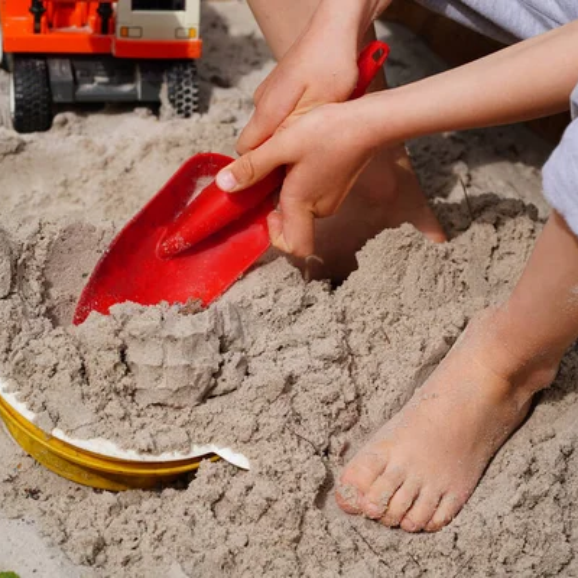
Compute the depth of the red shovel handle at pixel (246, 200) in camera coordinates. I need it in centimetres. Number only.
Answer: 86.0
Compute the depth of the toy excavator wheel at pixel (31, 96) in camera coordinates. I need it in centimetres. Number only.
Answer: 103.6
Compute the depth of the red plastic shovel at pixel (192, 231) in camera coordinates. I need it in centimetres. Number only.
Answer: 87.6
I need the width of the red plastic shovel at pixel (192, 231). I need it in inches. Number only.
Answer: 2.9
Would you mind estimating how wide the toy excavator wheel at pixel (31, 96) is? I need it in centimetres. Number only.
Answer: 3.0
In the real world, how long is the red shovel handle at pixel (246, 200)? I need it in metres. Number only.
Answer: 0.188
